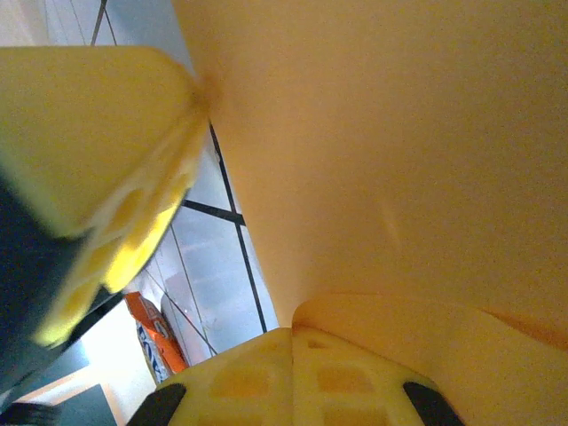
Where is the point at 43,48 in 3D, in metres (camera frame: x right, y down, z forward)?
(-0.041, -0.028, 0.059)

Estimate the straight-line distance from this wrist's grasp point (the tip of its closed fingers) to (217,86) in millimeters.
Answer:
73

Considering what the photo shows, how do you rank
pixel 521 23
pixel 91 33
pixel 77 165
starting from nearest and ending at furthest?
pixel 521 23
pixel 77 165
pixel 91 33

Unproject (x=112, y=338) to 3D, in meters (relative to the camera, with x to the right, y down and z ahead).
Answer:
(-0.317, 0.225, 0.642)

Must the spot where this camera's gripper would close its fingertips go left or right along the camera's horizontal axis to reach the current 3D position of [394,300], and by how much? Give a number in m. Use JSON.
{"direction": "right", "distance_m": 0.018}

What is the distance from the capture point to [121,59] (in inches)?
2.61

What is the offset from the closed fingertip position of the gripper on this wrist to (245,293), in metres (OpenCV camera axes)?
(-0.017, -0.005, 0.041)

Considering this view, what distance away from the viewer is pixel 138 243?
0.10m

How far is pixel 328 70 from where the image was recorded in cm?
5.9

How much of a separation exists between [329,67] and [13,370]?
7.9cm

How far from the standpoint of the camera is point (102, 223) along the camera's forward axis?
6.1cm

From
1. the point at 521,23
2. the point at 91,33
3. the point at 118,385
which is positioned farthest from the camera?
the point at 118,385

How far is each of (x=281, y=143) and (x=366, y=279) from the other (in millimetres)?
34

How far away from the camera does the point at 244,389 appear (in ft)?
0.24

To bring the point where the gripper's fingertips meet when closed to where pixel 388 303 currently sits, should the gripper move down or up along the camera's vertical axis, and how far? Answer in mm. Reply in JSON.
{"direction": "up", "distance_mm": 18}

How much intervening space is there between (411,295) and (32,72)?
0.07 m

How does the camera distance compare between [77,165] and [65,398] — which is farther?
[65,398]

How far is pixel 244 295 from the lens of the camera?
137mm

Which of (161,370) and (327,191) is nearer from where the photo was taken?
(327,191)

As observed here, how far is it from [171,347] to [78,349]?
0.38m

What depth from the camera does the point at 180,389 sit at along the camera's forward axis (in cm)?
6.3

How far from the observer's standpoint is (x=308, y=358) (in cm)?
7.2

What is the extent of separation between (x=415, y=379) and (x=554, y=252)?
36mm

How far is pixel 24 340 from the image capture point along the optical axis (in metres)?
0.06

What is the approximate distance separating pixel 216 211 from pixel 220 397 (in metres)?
0.08

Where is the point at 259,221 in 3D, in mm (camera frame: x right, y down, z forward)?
(-7, 1, 101)

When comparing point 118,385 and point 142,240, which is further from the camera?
point 118,385
